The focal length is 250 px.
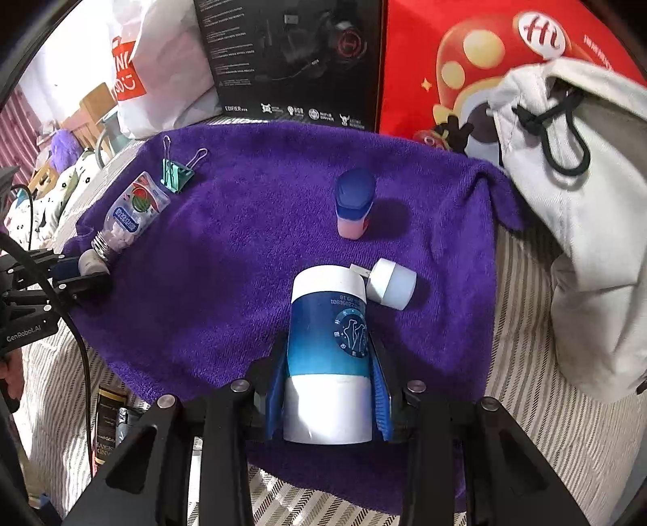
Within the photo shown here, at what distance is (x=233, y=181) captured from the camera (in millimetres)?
190

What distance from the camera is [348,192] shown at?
0.131 m

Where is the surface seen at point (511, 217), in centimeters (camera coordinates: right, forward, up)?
(13.3, 14.1, 4.2)

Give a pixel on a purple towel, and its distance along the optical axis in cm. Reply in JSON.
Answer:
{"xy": [243, 283], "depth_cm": 14.5}

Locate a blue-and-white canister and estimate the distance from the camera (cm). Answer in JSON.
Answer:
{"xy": [330, 348], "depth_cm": 9.1}

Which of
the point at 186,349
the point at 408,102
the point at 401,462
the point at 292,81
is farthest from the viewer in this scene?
the point at 292,81

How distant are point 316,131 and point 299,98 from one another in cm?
7.9

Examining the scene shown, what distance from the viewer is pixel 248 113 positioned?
9.62 inches

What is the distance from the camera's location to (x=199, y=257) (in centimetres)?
15.6

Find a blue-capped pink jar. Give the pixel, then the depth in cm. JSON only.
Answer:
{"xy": [355, 206], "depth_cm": 12.8}

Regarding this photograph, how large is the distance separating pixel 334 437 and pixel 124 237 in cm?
21.0

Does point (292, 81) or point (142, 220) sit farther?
point (292, 81)

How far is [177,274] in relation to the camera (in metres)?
0.152

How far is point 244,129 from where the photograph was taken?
0.181 m

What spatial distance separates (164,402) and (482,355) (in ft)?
0.410

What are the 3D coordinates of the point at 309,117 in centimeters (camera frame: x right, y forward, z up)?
(-2.0, 22.0, 16.3)

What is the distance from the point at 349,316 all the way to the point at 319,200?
10.1cm

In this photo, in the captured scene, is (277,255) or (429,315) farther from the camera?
(277,255)

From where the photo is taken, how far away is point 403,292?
0.119 metres

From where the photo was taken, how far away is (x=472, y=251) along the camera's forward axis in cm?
12.4
